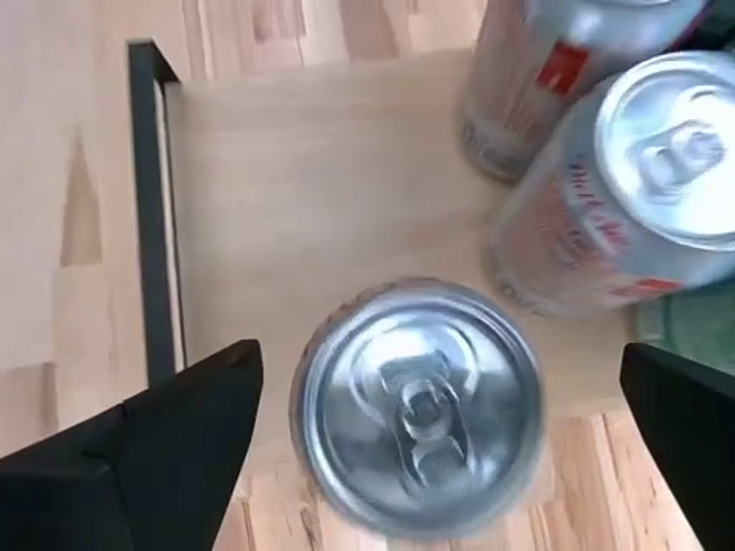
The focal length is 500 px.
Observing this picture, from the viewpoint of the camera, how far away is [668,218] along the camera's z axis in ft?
0.40

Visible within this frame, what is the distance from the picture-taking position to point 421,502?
11.4 cm

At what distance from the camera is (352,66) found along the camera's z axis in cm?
26.1

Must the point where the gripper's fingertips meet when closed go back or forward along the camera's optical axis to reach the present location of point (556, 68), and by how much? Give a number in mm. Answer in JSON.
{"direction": "forward", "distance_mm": 46}

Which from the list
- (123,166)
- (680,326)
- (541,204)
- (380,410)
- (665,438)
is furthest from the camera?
(123,166)

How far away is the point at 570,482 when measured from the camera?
355 mm

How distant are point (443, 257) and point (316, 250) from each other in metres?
0.06

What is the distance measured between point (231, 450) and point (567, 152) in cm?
11.1

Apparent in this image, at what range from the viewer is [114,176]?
16.12 inches

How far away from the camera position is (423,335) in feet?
0.40

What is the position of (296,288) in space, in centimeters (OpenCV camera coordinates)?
(-3.3, 0.6, 24.0)

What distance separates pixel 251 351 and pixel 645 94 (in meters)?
0.12

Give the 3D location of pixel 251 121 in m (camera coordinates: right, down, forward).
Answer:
(-0.058, -0.078, 0.257)

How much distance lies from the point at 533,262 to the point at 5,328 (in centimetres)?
39.3

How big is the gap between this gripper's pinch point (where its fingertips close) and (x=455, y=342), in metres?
0.01

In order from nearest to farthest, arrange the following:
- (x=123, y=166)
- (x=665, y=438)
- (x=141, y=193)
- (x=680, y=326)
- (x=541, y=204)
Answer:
(x=665, y=438) < (x=541, y=204) < (x=680, y=326) < (x=141, y=193) < (x=123, y=166)

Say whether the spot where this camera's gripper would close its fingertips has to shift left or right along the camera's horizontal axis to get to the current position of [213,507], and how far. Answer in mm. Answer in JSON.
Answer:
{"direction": "left", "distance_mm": 46}

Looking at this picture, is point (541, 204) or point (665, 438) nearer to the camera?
point (665, 438)

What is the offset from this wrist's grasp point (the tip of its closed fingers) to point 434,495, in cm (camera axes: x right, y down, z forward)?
(-0.4, 3.3, 0.6)

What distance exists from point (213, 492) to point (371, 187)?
7.21 inches

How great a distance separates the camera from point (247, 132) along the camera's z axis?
10.06 inches

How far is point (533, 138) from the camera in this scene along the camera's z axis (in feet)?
0.65

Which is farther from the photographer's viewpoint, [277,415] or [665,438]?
[277,415]

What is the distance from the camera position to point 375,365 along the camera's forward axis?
120 mm

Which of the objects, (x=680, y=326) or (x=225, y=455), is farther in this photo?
(x=680, y=326)

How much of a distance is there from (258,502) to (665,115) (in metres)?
0.35

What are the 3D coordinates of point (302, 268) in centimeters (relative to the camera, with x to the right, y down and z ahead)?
(-3.1, -0.3, 24.2)
